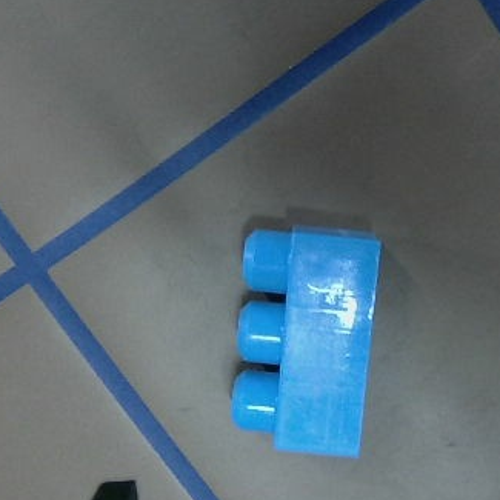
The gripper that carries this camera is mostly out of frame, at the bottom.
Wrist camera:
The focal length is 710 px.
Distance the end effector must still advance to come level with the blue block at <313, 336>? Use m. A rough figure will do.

0.14 m.

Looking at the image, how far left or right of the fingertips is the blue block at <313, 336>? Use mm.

Left by 10 mm.

